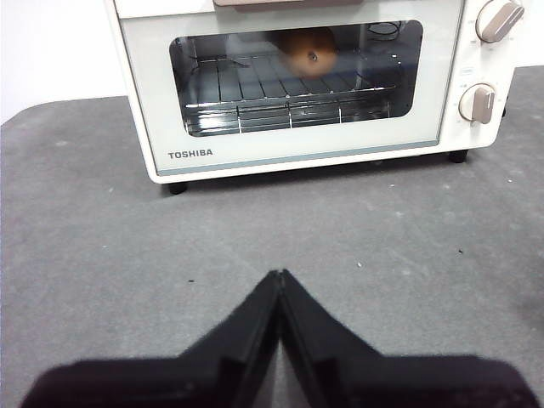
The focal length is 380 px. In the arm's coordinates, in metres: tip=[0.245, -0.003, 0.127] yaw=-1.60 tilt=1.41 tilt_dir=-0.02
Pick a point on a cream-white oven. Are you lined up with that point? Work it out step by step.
Cream-white oven: at (314, 145)
Where the gripper would land if lowered straight down: below the picture
Error right in the picture: about 0.034 m
Error up in the picture: about 0.271 m
Picture right, in the arm's axes = (cos(yaw), sin(yaw)) = (cos(-1.60), sin(-1.60)) = (-0.029, -1.000)
Picture up, in the arm's axes = (-sin(yaw), cos(yaw)) = (1.000, -0.029)
Move = error right * picture right + error up * picture up = 0.034 * (-0.029, -1.000) + 0.271 * (1.000, -0.029) = (0.270, -0.042) m
Target = tip + move = (0.245, -0.003) + (0.270, -0.042) = (0.515, -0.045) m
Length of the move = sqrt(0.270^2 + (-0.042)^2) = 0.273 m
Lined up (within 0.02 m)? 0.273 >= 0.02, so no
